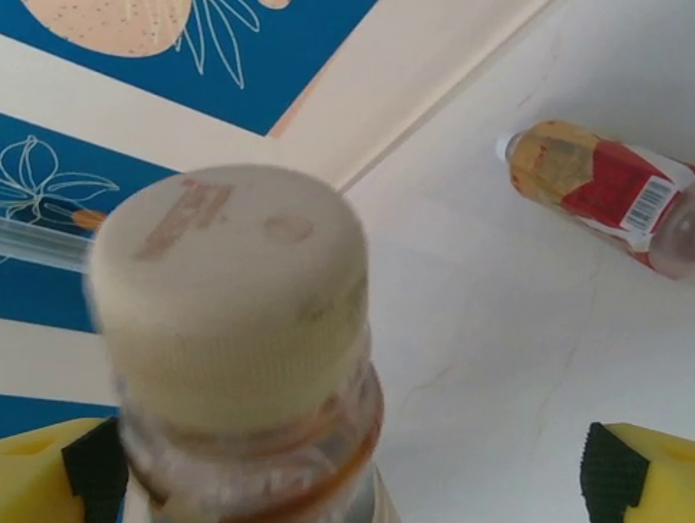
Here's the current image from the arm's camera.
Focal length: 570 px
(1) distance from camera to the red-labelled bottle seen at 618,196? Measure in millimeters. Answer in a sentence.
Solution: In camera coordinates, the red-labelled bottle seen at 618,196 has a depth of 339 mm.
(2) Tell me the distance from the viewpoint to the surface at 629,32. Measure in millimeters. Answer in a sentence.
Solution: From where the picture was taken, the surface at 629,32 is about 437 mm away.
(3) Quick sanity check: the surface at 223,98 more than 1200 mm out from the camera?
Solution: no
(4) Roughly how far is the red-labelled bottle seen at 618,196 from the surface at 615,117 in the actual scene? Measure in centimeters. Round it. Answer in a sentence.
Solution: The real-world distance between the red-labelled bottle seen at 618,196 and the surface at 615,117 is approximately 12 cm.
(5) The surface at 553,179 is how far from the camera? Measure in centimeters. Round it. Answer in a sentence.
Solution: The distance from the camera to the surface at 553,179 is 39 cm.
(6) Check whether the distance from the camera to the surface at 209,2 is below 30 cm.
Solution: no
